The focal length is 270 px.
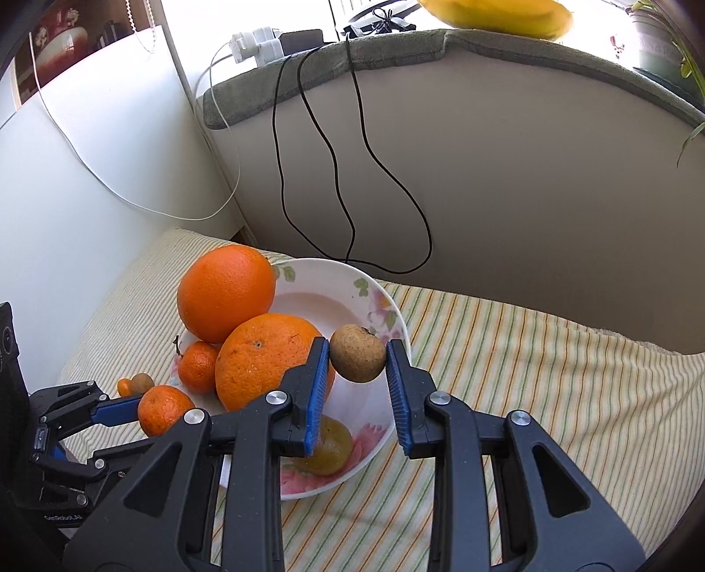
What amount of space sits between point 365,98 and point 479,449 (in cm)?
31.1

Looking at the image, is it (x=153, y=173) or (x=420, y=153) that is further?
(x=153, y=173)

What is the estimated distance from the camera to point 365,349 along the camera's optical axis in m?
0.110

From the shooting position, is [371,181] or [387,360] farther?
[371,181]

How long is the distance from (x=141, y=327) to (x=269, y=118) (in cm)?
32.5

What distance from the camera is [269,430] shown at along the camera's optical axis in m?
0.065

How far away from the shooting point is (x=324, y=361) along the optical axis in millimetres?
104

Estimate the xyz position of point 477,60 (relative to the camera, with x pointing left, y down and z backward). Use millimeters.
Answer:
(-115, -203, -171)

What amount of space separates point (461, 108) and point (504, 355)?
0.753 ft

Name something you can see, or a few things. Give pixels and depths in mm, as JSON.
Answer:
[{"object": "small brown fruit", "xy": [357, 353], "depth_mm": 109}, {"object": "greenish fruit", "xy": [328, 447], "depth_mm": 106}, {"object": "plate", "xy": [335, 264], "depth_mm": 205}]

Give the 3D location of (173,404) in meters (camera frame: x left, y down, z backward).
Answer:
(0.104, 0.073, -0.119)

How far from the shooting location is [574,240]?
0.811 feet

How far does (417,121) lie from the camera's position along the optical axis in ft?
0.818

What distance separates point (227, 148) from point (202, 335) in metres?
0.397

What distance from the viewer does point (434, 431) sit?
0.225ft

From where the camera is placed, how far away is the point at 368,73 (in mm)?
227

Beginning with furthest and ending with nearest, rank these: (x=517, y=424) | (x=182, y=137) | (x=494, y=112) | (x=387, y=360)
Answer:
(x=182, y=137) > (x=494, y=112) > (x=387, y=360) > (x=517, y=424)

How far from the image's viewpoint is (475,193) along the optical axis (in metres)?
0.283
